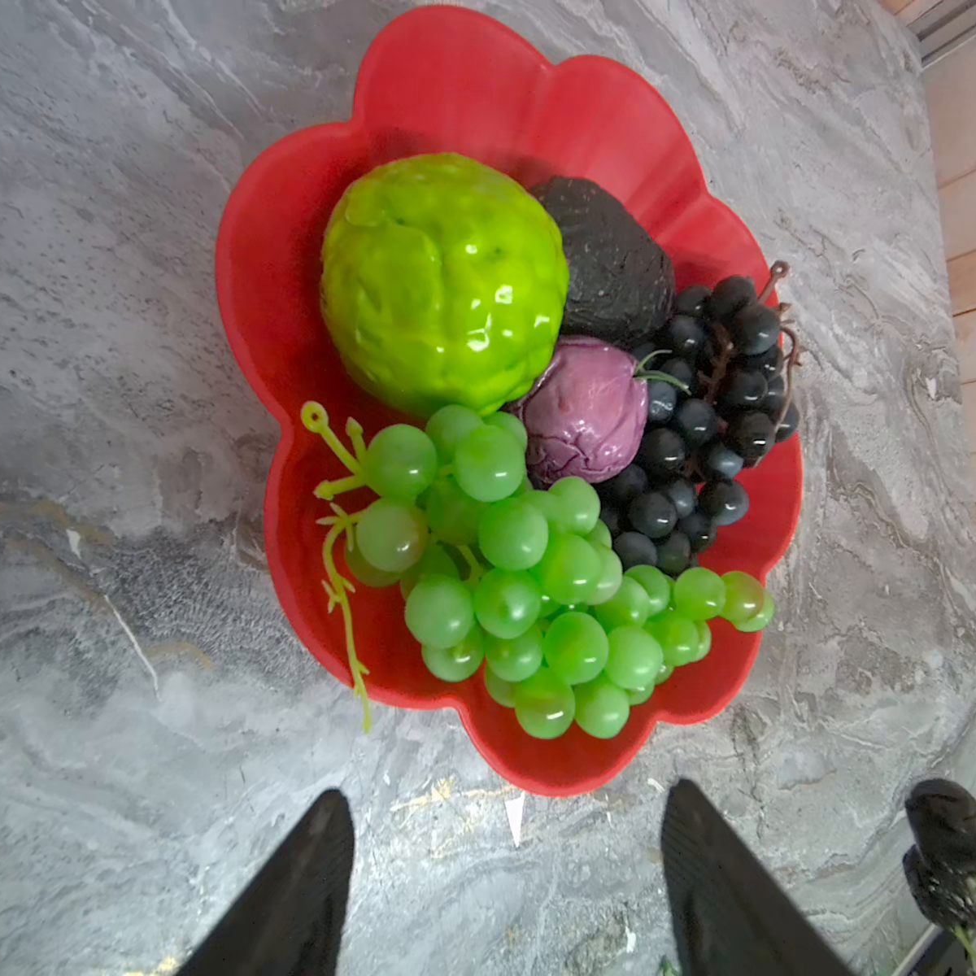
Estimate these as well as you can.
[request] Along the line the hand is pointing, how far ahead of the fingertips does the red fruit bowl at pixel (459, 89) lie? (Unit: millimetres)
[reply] Roughly 160 millimetres.
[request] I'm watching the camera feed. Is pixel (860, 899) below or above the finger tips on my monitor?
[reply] Below.
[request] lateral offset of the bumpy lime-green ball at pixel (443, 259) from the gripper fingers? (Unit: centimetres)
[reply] 1.5 centimetres to the left.
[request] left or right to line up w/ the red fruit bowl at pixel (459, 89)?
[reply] Left.
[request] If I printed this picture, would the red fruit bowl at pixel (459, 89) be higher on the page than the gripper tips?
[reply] Yes.
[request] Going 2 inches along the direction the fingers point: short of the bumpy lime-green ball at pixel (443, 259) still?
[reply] Yes.
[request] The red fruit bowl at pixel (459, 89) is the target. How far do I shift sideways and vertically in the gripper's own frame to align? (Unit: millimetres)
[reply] 13 millimetres to the left, 121 millimetres up.
